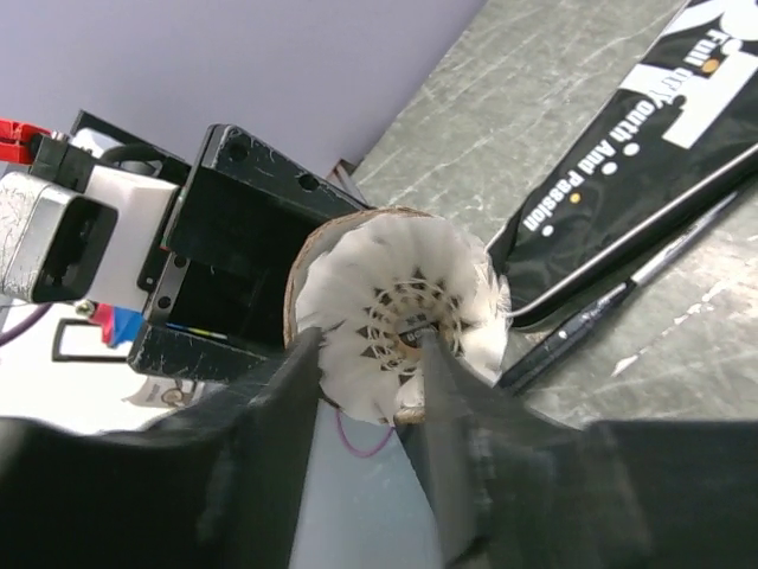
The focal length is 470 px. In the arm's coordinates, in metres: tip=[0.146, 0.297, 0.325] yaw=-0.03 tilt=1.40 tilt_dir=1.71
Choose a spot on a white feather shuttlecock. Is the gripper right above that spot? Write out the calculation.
White feather shuttlecock: pixel (397, 296)
Going straight down, the gripper lands at: (376, 341)
Gap right in the picture ≈ 0.008 m
Gap up in the picture ≈ 0.014 m
Picture right, in the arm's axes = (cos(yaw), sin(yaw)) = (cos(-0.03), sin(-0.03)) = (1.000, -0.030)
Picture up, in the arm's axes = (-sin(yaw), cos(yaw)) = (0.030, 1.000)
Move = gap right × picture right + gap up × picture up = 0.008 × (1.000, -0.030) + 0.014 × (0.030, 1.000) = (0.008, 0.014) m
New position = tip + move = (0.146, 0.297) + (0.008, 0.014) = (0.154, 0.311) m
Length of the move = √(0.008² + 0.014²) = 0.016 m
Lined up (within 0.02 m)? 0.016 < 0.02, so yes
